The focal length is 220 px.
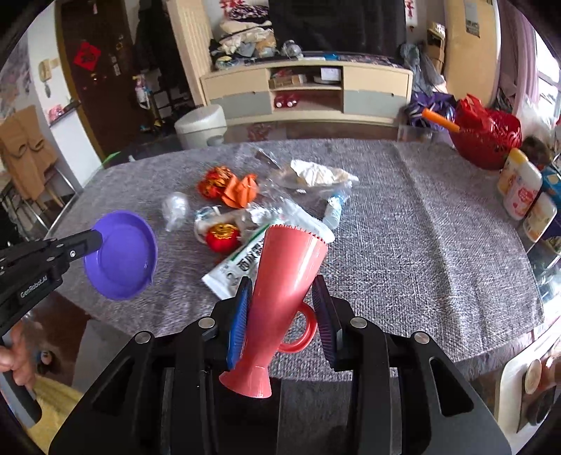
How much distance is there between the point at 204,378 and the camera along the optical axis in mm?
50

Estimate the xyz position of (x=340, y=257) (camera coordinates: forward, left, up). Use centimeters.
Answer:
(22.1, -6.5, -2.9)

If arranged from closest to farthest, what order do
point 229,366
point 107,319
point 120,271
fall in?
point 229,366
point 120,271
point 107,319

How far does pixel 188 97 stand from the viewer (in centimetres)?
160.0

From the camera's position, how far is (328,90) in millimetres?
1350

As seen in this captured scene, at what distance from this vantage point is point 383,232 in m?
0.23

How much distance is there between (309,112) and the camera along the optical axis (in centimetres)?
134.6

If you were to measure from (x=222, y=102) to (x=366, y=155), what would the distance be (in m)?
1.41

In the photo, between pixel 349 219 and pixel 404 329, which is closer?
pixel 404 329

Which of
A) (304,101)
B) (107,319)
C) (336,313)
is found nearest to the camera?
(336,313)

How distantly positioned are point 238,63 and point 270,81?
32.5cm

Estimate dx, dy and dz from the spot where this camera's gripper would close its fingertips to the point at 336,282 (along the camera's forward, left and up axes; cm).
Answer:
(7.4, -5.4, -1.5)

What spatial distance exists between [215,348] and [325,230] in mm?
177

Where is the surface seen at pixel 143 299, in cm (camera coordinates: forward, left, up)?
(20.8, 16.0, -8.2)

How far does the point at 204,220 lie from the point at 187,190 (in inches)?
5.01

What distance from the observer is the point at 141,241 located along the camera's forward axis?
0.16m

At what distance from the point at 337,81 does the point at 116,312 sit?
5.175 ft

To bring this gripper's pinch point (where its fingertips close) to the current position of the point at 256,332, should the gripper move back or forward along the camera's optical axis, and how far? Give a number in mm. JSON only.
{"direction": "back", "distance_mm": 31}

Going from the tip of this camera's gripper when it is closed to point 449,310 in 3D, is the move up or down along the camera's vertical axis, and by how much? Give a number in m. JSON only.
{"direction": "down", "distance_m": 0.045}

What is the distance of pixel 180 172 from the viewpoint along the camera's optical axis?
382 millimetres

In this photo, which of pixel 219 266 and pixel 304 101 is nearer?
pixel 219 266

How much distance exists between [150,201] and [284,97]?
1.44 meters

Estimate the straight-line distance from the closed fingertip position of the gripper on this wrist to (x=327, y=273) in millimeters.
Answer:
94

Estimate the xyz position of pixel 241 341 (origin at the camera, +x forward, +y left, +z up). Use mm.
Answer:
(82, 17, -47)

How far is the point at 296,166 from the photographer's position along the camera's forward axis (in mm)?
265

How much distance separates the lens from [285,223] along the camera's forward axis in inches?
8.80
